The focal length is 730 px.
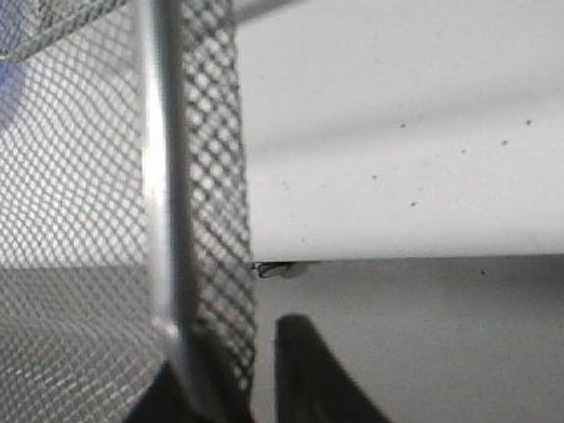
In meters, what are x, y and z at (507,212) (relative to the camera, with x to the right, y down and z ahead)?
(0.057, 0.000, 0.192)

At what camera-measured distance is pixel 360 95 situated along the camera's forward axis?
0.220 meters

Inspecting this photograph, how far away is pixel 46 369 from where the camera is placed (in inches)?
7.58

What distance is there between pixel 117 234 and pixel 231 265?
100 mm

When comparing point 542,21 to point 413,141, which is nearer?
point 542,21

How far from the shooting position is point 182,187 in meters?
0.087

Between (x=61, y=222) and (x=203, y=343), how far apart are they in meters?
0.130

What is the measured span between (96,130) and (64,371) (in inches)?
2.64

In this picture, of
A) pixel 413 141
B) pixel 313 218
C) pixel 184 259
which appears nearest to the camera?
pixel 184 259

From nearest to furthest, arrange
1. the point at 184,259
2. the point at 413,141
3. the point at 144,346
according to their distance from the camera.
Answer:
1. the point at 184,259
2. the point at 144,346
3. the point at 413,141

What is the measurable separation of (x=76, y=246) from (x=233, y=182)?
4.52 inches

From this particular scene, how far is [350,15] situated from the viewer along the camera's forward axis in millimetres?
222

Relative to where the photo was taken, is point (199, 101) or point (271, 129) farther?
point (271, 129)

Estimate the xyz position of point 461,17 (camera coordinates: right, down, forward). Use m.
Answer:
(0.047, -0.052, 0.196)

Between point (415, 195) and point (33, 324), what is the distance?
0.114m

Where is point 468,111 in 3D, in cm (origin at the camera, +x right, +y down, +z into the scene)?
(4.9, -2.6, 19.5)

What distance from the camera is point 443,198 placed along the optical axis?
203 millimetres

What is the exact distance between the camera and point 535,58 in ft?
0.598

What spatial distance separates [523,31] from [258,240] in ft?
0.367

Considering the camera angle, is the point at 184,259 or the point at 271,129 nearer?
the point at 184,259

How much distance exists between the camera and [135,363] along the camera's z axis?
0.577ft

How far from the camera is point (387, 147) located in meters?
0.214

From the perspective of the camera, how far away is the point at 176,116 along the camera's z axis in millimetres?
88
